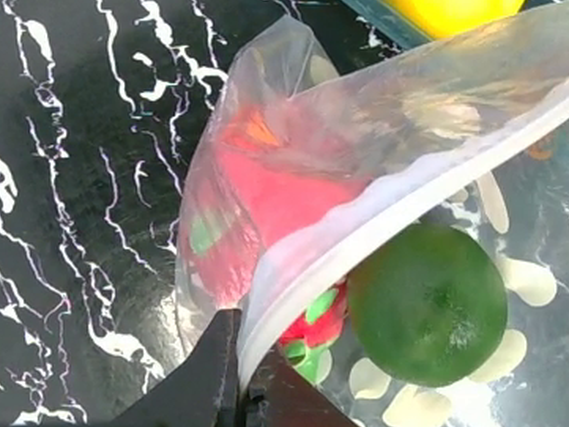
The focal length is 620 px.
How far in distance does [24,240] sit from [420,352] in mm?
244

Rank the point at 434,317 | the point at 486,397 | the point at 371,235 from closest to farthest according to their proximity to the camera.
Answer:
the point at 371,235, the point at 434,317, the point at 486,397

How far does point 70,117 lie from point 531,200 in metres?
0.27

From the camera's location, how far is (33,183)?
36.2 centimetres

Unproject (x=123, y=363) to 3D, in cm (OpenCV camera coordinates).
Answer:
(-9.6, 9.0, 35.9)

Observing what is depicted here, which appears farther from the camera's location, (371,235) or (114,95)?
(114,95)

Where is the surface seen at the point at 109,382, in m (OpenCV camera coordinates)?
(-0.105, 0.101, 0.359)

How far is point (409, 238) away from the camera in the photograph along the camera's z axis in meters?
0.26

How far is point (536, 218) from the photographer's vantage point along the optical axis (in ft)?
1.15

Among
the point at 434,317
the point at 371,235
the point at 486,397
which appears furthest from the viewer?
the point at 486,397

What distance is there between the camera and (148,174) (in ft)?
1.18

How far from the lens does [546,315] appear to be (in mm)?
349

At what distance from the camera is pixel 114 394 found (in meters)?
0.36

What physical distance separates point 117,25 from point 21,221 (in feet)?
0.43

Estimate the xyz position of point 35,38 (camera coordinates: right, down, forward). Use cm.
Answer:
(-14.9, -10.4, 36.4)

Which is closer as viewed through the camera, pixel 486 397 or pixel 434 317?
pixel 434 317

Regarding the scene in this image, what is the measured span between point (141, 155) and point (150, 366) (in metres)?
0.12

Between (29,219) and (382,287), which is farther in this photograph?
(29,219)

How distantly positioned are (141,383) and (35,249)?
10.3 centimetres

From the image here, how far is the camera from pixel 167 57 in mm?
362

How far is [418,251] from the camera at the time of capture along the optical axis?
25.2 centimetres

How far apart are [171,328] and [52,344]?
7.3cm

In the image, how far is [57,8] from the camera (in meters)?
0.36
